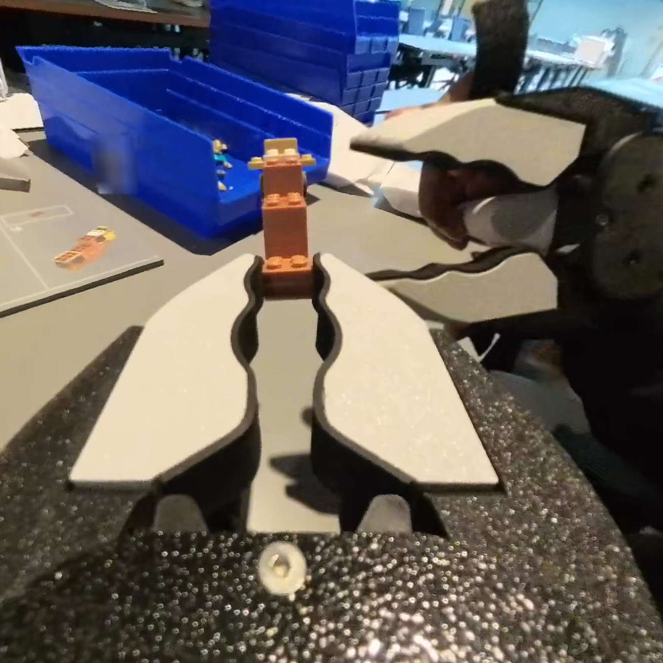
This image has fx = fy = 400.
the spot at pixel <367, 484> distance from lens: 7.1 centimeters
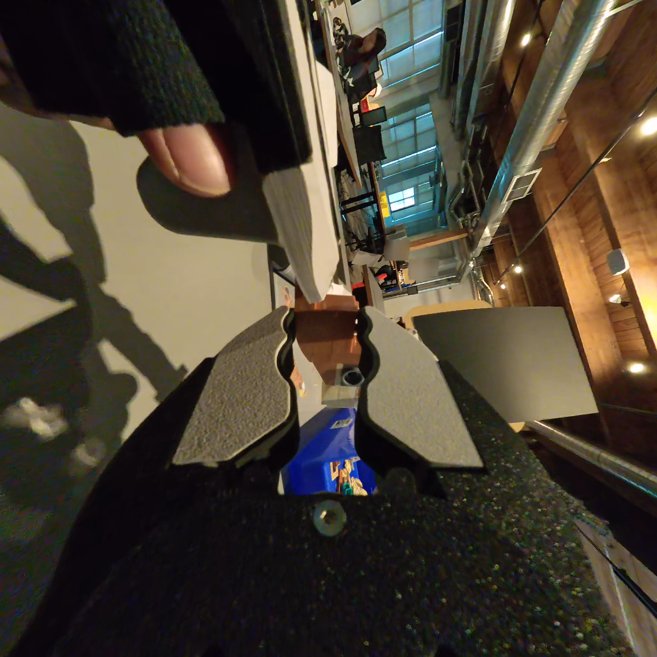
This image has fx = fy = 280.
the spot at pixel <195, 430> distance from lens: 6.9 centimeters
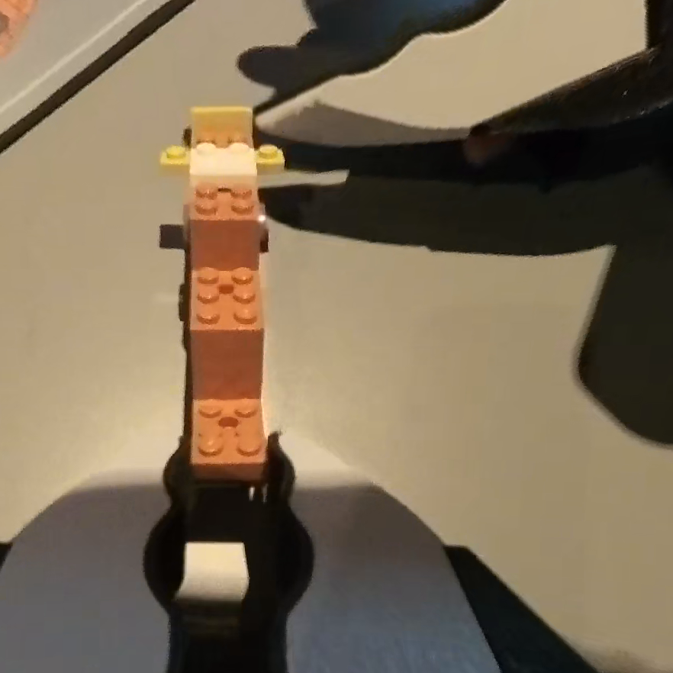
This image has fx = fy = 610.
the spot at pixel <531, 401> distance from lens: 18.9 centimeters
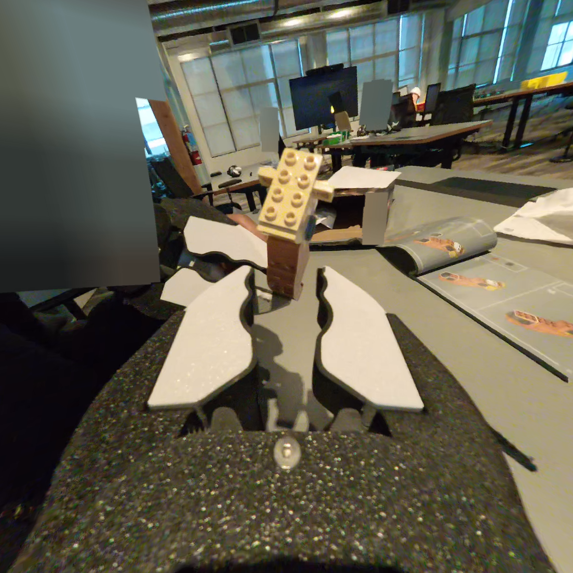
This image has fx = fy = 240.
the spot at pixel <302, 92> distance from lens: 464.4 centimeters
